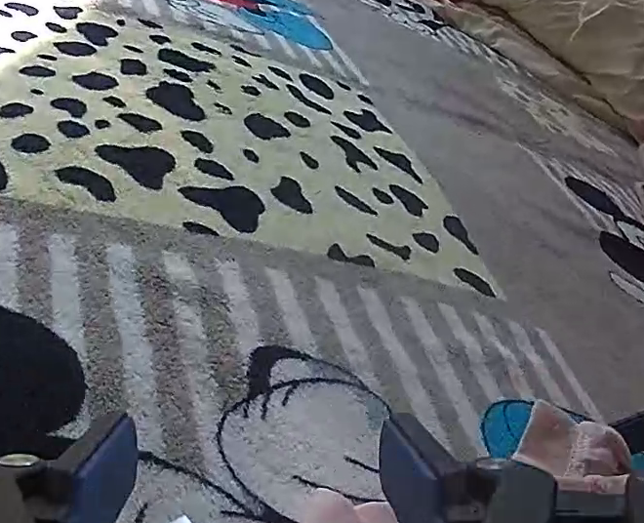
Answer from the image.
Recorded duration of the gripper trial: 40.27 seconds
Determine whether the spot at column 303, row 265 is positioned at a distance of less than 15 cm from the camera. no
In three-dimensional space, how far apart are the spot at column 268, row 110 and the spot at column 580, row 11? (Unit: cm) A rough figure will do. In the real scene, the spot at column 268, row 110 and the spot at column 580, row 11 are separated by 71 cm, point to point.
Give the depth of the spot at column 580, row 11 relative to the camera. (Unit: cm) A rough figure will do. The spot at column 580, row 11 appears at a camera distance of 97 cm.
depth from camera for the spot at column 409, row 475
(Unit: cm) A rough figure will do. In this image, the depth of the spot at column 409, row 475 is roughly 12 cm.
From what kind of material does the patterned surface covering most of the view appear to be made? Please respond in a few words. Soft, fuzzy textile
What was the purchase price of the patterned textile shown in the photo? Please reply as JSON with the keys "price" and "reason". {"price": null, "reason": "The purchase price cannot be determined from the photo."}
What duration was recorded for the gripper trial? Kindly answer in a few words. 40.27 seconds
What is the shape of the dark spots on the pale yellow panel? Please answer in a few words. Irregular, rounded blotches
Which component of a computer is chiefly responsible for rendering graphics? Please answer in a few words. The graphics processing unit (GPU)
